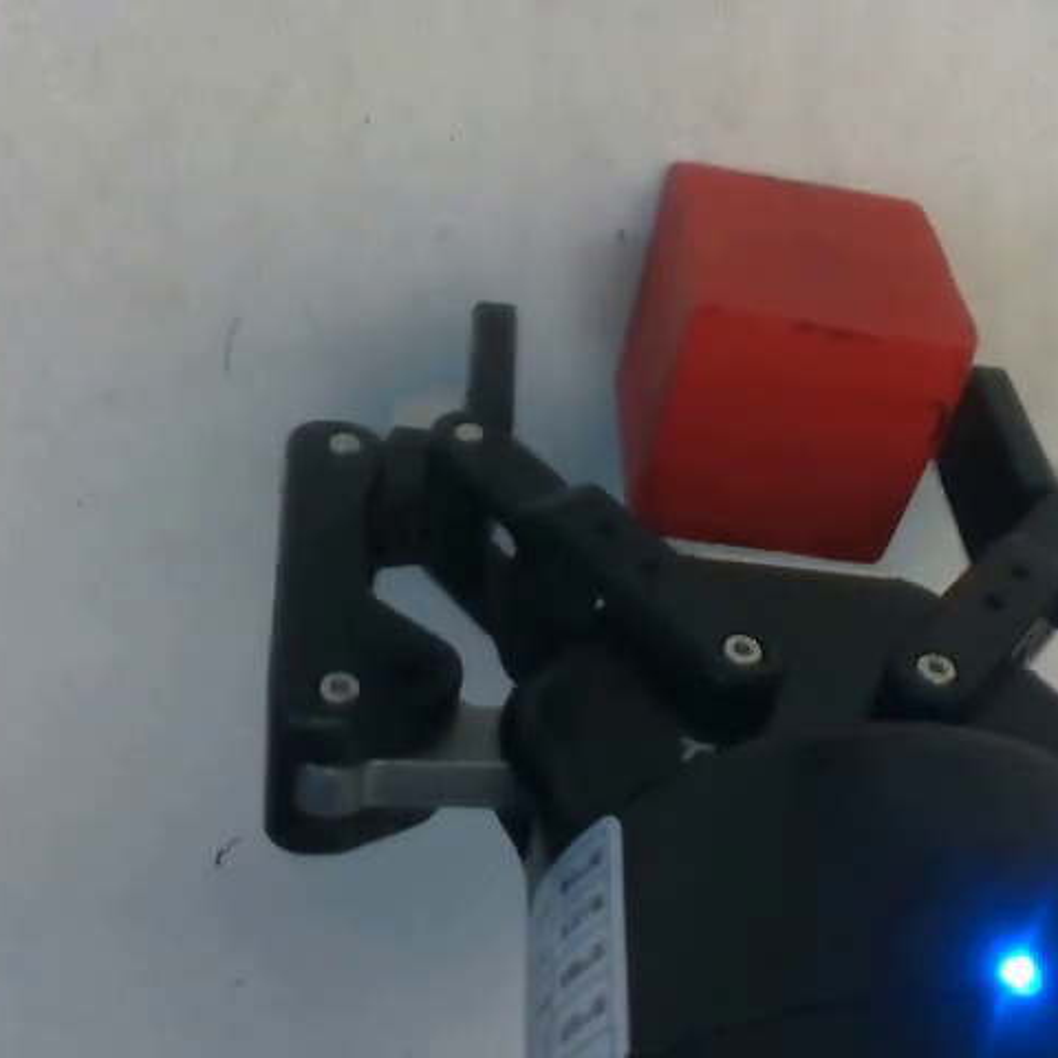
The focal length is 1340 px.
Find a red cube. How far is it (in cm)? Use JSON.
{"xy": [792, 351], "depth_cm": 21.0}
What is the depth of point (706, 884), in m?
0.117
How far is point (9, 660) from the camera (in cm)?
33.0
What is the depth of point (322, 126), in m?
0.241
